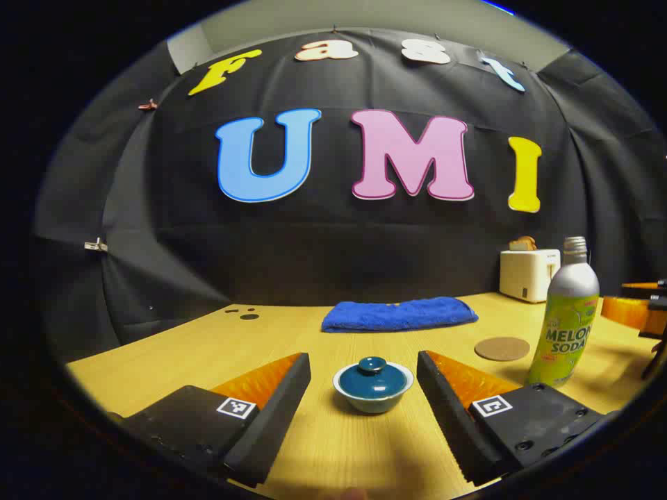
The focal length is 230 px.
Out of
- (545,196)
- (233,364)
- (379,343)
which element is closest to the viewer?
(233,364)

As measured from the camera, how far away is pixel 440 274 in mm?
605

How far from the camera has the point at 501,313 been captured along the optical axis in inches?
16.12

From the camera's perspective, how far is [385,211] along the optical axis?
23.05 inches

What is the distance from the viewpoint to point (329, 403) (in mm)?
191

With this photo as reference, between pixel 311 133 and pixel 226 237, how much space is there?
42.6cm

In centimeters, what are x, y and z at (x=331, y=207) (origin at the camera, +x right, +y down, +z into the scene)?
(-0.6, -13.2, 59.0)

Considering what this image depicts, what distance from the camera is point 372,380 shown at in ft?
0.542

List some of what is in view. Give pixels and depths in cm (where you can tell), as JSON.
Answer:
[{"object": "tabletop", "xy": [349, 451]}, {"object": "lidded teacup", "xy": [373, 385], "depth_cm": 15.9}]

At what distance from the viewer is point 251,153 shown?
559 mm

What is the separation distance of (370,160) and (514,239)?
0.567 meters

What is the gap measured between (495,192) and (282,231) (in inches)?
26.75

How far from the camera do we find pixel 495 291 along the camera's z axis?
61.4cm

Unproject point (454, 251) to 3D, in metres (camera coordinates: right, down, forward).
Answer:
(0.362, 0.005, 0.591)

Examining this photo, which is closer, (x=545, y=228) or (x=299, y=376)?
(x=299, y=376)

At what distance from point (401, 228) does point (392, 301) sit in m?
0.251

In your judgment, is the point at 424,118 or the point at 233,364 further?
the point at 424,118

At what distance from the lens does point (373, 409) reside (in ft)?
0.507
